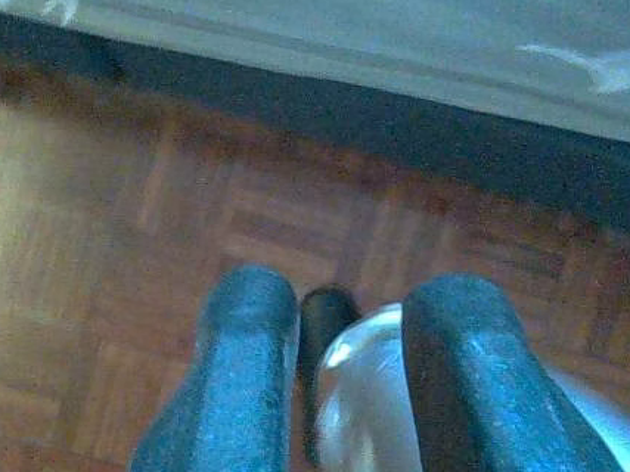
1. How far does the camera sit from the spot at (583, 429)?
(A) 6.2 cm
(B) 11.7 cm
(A)
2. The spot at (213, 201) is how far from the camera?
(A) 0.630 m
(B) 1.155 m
(A)
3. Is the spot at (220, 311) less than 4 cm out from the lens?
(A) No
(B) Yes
(A)
